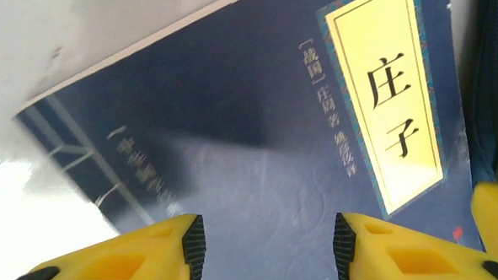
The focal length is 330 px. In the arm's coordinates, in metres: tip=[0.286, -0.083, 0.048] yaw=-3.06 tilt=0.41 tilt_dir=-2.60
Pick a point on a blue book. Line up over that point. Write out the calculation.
Blue book: pixel (248, 124)
Going straight down, the gripper lands at: (246, 188)
Error right in the image ≈ 0.001 m
Error up in the image ≈ 0.025 m
Image right, in the arm's axes = (cos(yaw), sin(yaw)) = (cos(-3.06), sin(-3.06)) = (-0.997, -0.082)
Image up, in the arm's axes = (-sin(yaw), cos(yaw)) = (0.082, -0.997)
Move = error right · image right + error up · image up = 0.001 · (-0.997, -0.082) + 0.025 · (0.082, -0.997) = (0.001, -0.025) m
New position = tip + move = (0.286, -0.083) + (0.001, -0.025) = (0.287, -0.108) m
Distance to move = √(0.001² + (-0.025)²) = 0.025 m
Lined up already (within 0.02 m)? 0.025 ≥ 0.02, so no
